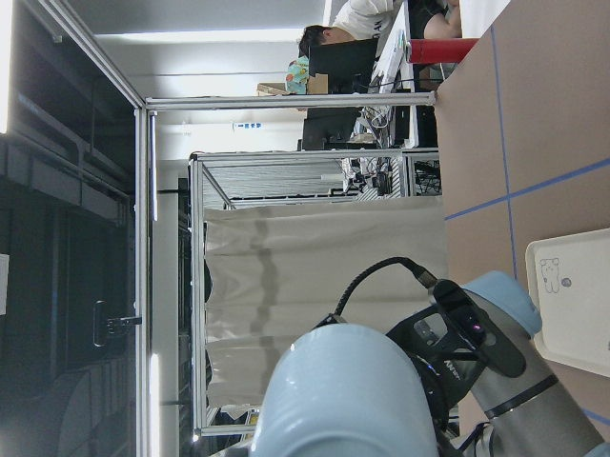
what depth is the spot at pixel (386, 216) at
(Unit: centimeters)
193.8
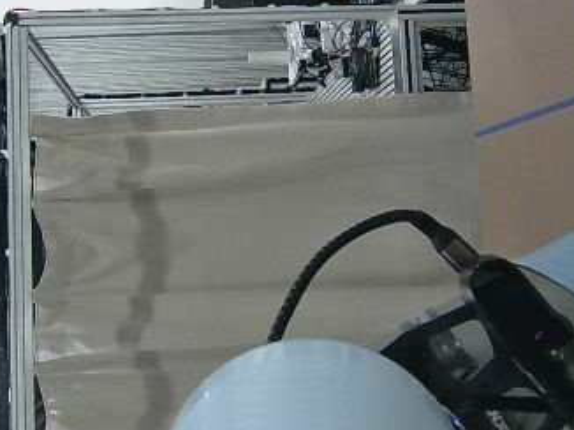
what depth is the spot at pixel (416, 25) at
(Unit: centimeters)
202.2
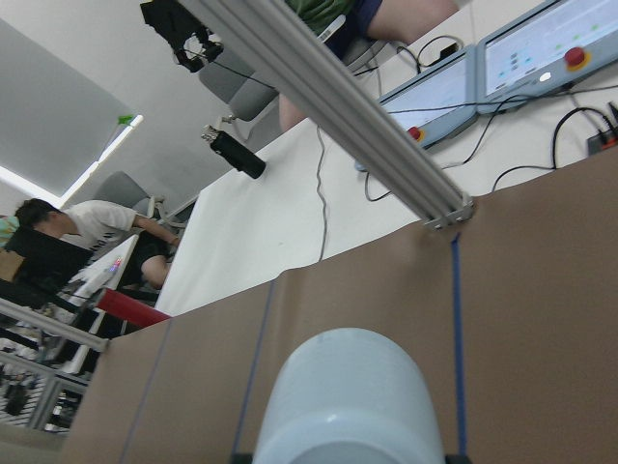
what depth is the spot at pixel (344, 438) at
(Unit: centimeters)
13.0
